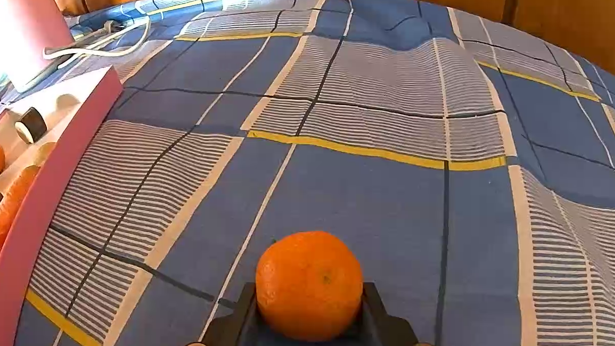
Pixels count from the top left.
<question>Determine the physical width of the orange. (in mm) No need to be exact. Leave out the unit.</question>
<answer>38</answer>
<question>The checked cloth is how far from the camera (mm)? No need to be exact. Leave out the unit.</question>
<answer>154</answer>
